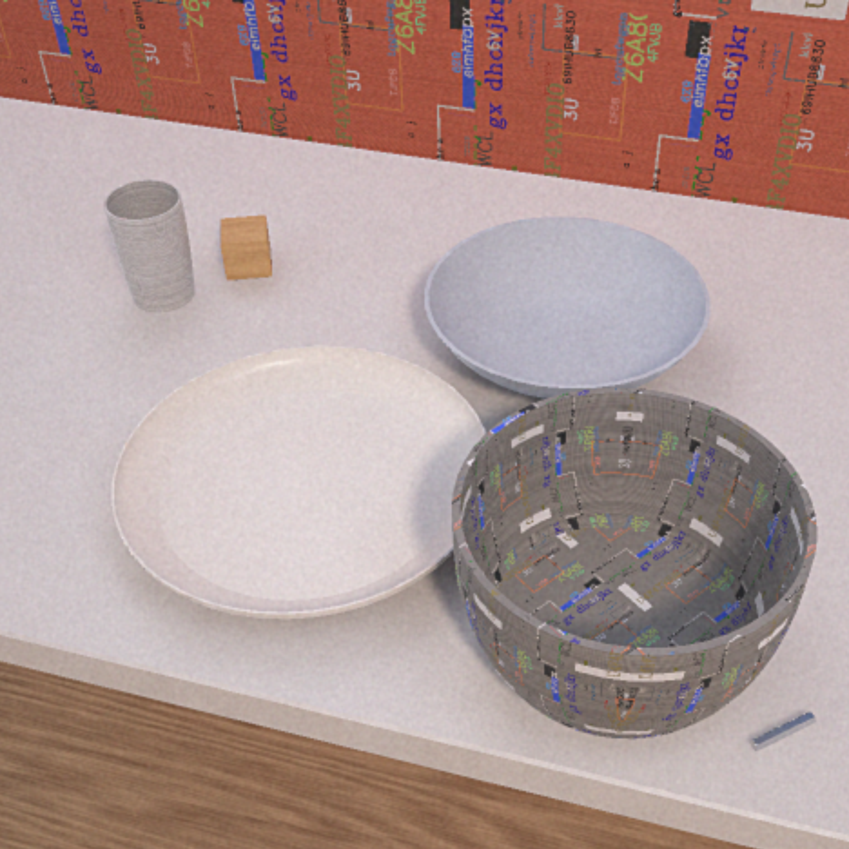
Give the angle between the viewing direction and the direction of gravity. 47 deg
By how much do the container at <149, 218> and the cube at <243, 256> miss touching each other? 2.1 cm
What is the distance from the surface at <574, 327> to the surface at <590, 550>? 20.2 cm
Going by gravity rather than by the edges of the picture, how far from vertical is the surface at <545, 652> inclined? 1 deg
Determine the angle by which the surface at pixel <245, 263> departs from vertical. 0 deg
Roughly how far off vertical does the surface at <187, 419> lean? 64 deg
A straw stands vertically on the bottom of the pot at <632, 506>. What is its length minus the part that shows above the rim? 8.8 cm
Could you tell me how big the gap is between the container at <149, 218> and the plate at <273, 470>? 10.0 cm
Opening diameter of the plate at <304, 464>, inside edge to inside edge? 21.4 cm
